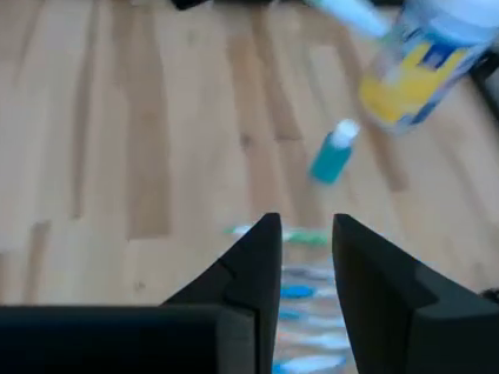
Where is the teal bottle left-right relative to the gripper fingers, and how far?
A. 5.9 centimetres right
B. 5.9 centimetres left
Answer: A
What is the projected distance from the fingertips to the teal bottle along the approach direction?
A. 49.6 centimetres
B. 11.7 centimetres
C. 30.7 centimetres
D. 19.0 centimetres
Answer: C
